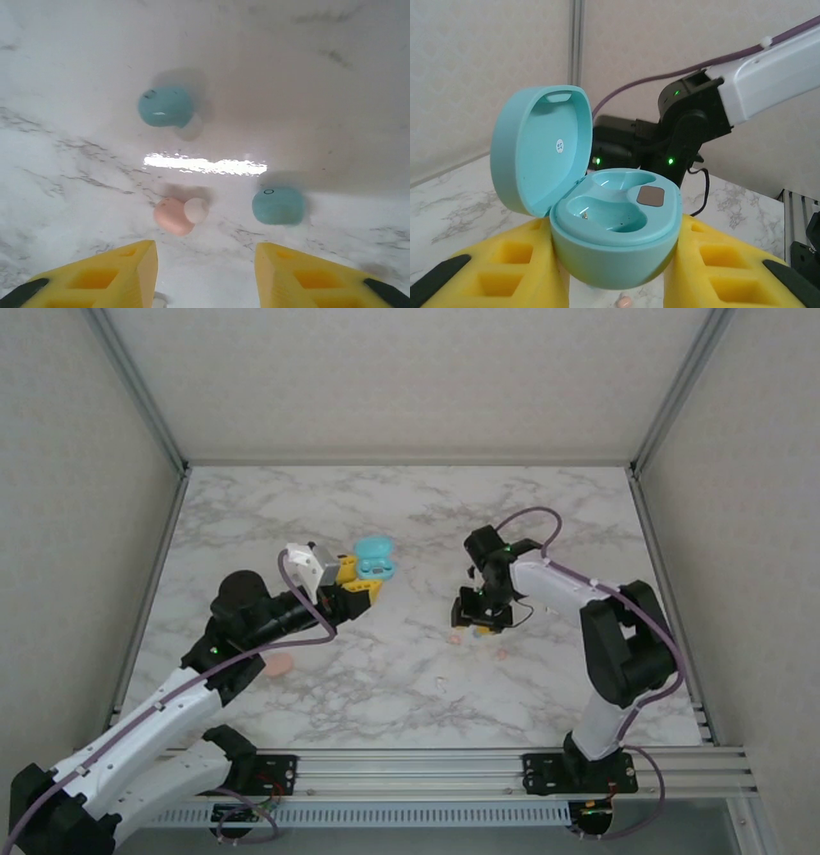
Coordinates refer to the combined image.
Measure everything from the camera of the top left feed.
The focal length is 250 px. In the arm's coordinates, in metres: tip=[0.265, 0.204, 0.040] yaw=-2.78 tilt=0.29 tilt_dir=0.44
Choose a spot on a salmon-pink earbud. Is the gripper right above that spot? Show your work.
Salmon-pink earbud: at (174, 216)
Going straight down, the gripper lands at: (227, 198)
Offset right in the image ≈ -0.024 m
Offset up in the image ≈ -0.007 m
Image right, in the arm's axes = (cos(yaw), sin(yaw)) = (cos(-2.78), sin(-2.78)) = (-0.935, -0.354)
Image up, in the arm's axes = (-sin(yaw), cos(yaw)) = (0.354, -0.935)
Move = offset right * image right + offset up * image up = -0.024 * (-0.935, -0.354) + (-0.007) * (0.354, -0.935) = (0.020, 0.015) m
New position = tip + move = (0.265, 0.204) + (0.020, 0.015) = (0.285, 0.219) m
Distance to move = sqrt(0.020^2 + 0.015^2) = 0.025 m
Lined up (within 0.02 m)? 0.025 >= 0.02, so no
